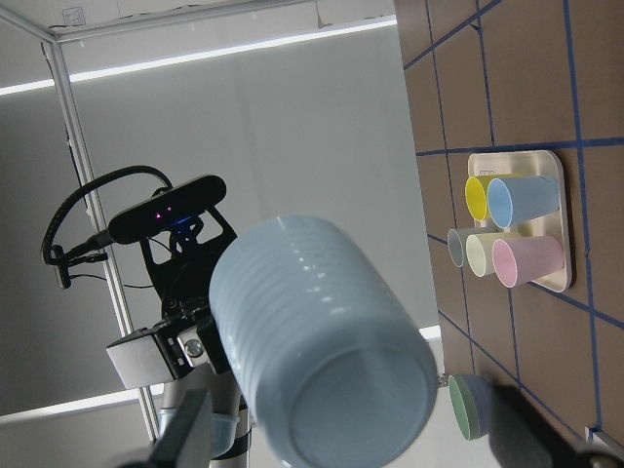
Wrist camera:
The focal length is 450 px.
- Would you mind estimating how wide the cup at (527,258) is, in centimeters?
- roughly 6.3 cm
